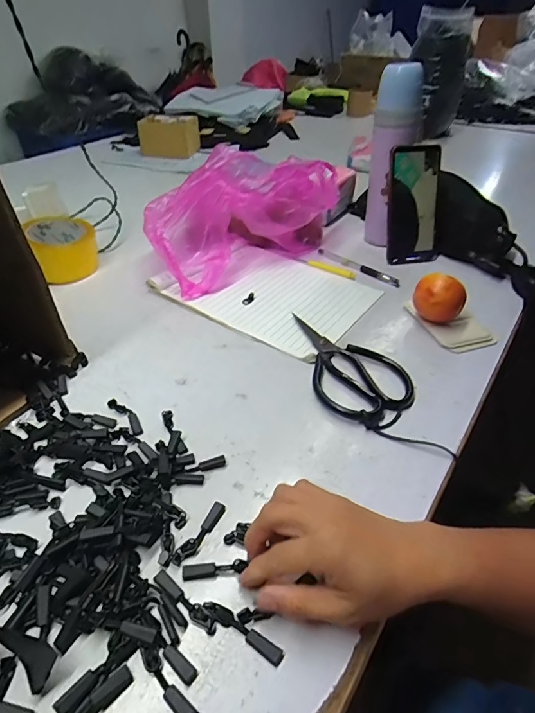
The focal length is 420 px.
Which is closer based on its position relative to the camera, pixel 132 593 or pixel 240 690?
pixel 240 690

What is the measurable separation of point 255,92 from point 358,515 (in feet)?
4.62

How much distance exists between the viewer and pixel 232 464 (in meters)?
0.37

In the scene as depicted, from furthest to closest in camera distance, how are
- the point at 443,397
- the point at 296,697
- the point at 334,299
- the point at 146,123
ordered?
the point at 146,123 → the point at 334,299 → the point at 443,397 → the point at 296,697

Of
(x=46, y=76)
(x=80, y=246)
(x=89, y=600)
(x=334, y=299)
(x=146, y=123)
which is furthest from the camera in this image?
(x=46, y=76)

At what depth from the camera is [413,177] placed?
1.989ft

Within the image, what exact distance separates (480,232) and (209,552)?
58.1 cm

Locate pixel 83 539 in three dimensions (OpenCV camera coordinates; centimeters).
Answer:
(-13.2, 13.1, 30.1)

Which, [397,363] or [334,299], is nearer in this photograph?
[397,363]

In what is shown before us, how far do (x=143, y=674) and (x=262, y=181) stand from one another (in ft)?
1.92

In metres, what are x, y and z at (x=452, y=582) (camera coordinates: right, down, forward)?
(0.113, 0.138, 0.256)

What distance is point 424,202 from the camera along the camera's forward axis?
2.028ft

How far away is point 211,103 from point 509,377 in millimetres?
1623

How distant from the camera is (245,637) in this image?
0.27 metres

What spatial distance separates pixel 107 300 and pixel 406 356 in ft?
1.34

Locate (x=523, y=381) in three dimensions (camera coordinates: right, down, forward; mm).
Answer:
(1143, 110, 1875)

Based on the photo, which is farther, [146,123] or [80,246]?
[146,123]

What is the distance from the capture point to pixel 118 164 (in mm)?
1084

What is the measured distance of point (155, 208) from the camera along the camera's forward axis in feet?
2.05

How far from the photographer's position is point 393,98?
572 millimetres

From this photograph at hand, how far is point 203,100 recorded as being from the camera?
1.27 metres

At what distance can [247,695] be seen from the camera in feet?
0.81

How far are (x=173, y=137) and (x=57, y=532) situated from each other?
1.06m
